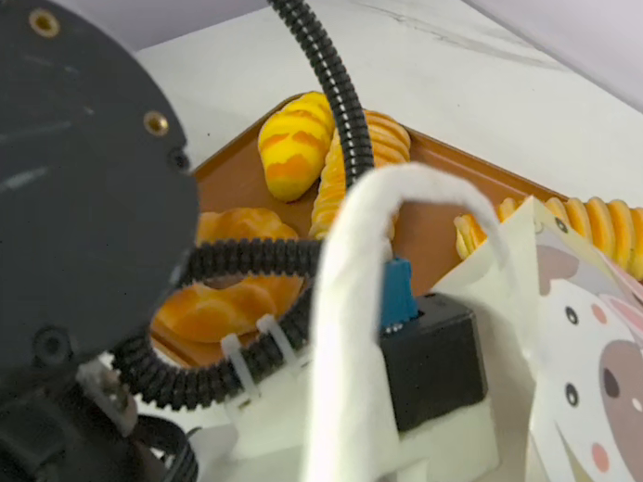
Distance of pixel (43, 63) from the lens? Round it. About 11 centimetres.
I'm trying to tell which is farther from the camera, pixel (243, 128) or pixel (433, 1). Pixel (433, 1).
Depth to pixel (395, 55), please. Round it. About 66 centimetres.
Distance of pixel (548, 31) from the lens? Round it. About 67 centimetres.
Camera distance of pixel (633, 107)? Round it. About 61 centimetres.
Length of the straight line joining pixel (43, 63) and pixel (633, 107)? Round it. About 63 centimetres.
Depth of pixel (405, 96) from the viewer? Round it. About 61 centimetres.
Compute the norm of the vector from pixel (395, 55) to pixel (243, 128). Round it. About 19 centimetres.
